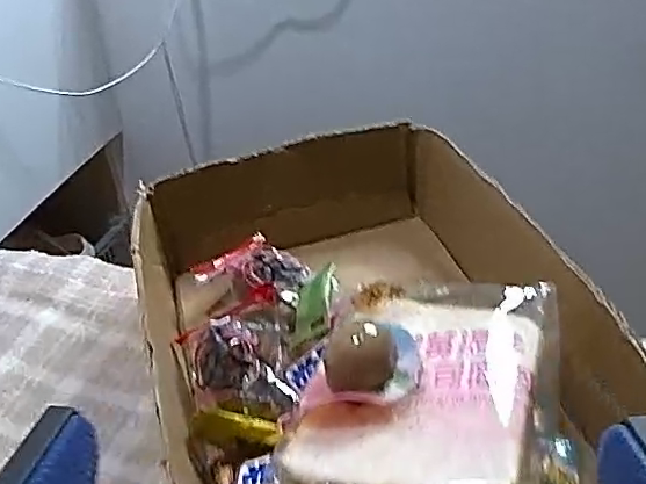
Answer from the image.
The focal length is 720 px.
the round brown snack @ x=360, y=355 is the destination; in depth from the camera, the cardboard box @ x=379, y=203 goes closer
The way the round brown snack must go, vertically in the frame, to land at the cardboard box @ x=379, y=203 is up.
